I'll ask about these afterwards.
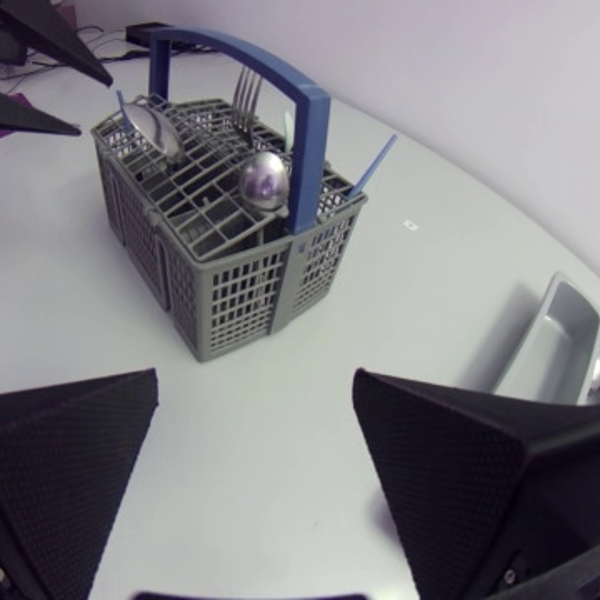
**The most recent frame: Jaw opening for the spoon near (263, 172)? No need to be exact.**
around 3 cm

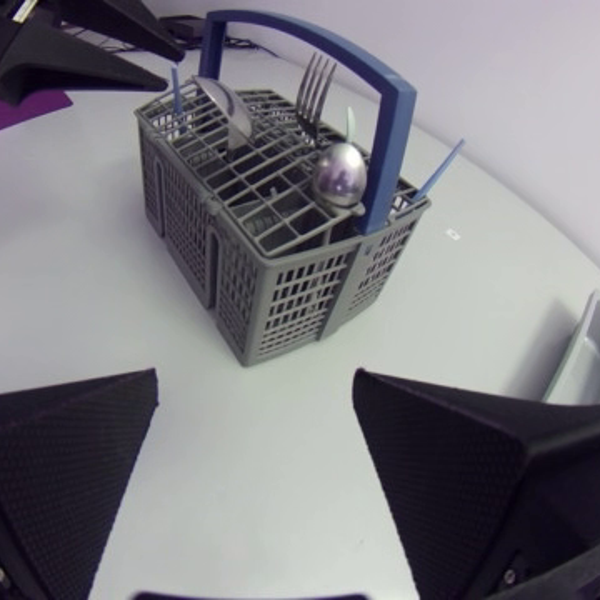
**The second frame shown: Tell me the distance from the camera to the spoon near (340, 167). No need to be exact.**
around 19 cm

